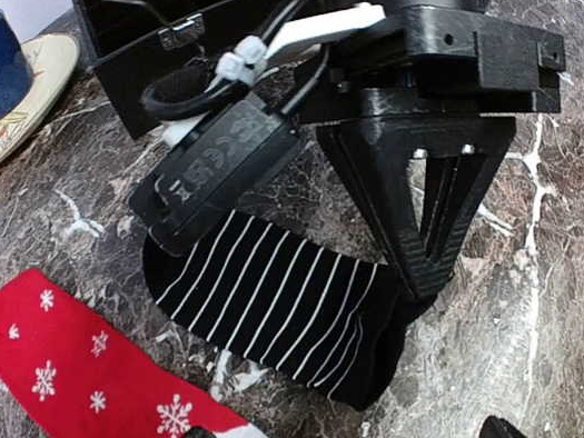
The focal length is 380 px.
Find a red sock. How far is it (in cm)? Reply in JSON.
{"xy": [81, 380], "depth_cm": 17.2}
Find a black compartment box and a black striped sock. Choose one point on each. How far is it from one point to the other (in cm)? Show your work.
Black compartment box: at (134, 52), depth ~ 19.9 cm
Black striped sock: at (309, 311), depth ~ 20.2 cm
Offset in the image plane ~ 19.7 cm
Depth offset = 20.2 - 19.9 = 0.3 cm
Distance = sqrt(offset in the image plane**2 + depth offset**2) = sqrt(19.7**2 + 0.3**2) = 19.7 cm
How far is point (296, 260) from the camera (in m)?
0.216
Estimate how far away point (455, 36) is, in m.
0.083
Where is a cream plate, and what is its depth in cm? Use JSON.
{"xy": [52, 53], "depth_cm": 28.9}
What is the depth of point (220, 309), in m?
0.202
